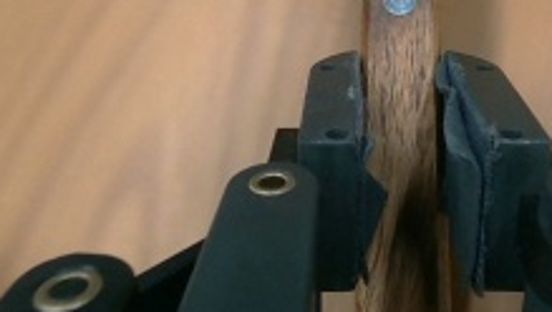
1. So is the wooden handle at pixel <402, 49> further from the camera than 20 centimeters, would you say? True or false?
False.
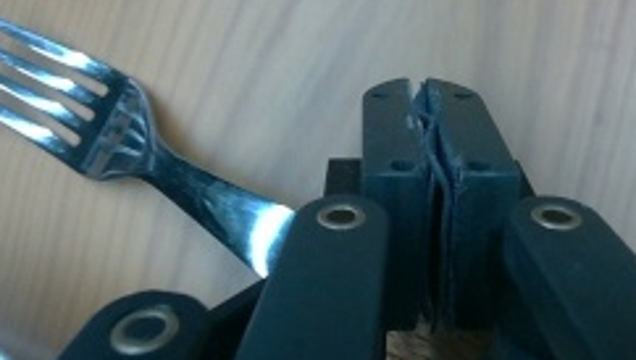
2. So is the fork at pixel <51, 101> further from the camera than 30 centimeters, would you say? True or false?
False.
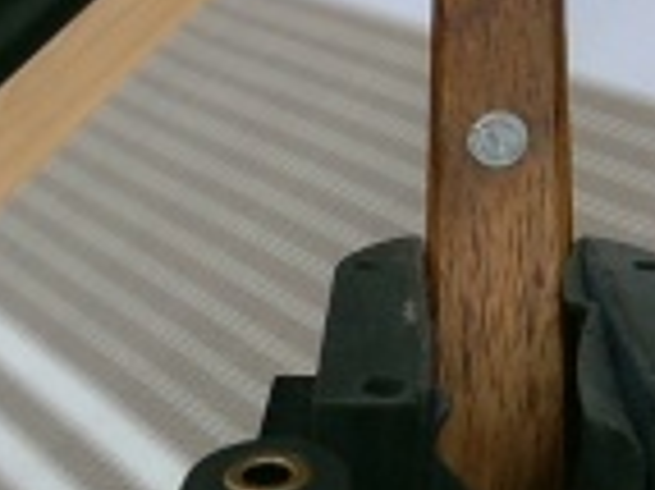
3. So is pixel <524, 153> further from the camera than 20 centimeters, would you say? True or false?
False.
